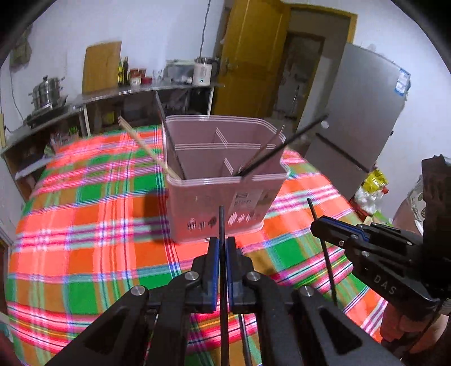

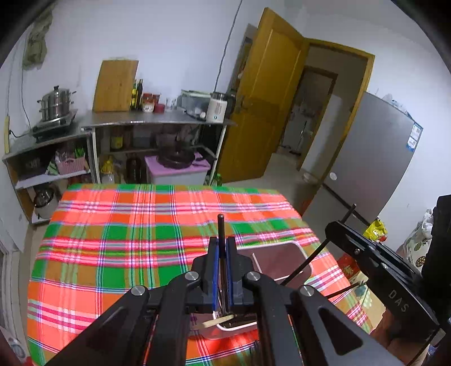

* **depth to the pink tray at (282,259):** 10.0 inches
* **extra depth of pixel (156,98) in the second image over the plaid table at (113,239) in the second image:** 36.5 inches
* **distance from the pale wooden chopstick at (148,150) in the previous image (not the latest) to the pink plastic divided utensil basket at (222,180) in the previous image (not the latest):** 3.0 inches
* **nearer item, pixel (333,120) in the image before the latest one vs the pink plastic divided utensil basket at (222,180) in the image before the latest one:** The pink plastic divided utensil basket at (222,180) in the image before the latest one
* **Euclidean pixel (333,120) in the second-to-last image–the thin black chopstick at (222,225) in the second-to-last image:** 47.3 inches
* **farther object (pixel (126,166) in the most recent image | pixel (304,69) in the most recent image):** Pixel (304,69) in the most recent image
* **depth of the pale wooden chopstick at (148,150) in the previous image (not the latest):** 5.3 inches
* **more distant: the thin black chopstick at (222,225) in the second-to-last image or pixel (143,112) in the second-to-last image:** Pixel (143,112) in the second-to-last image
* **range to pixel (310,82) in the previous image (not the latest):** 86.3 inches
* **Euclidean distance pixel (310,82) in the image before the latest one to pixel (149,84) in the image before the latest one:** 101.6 inches
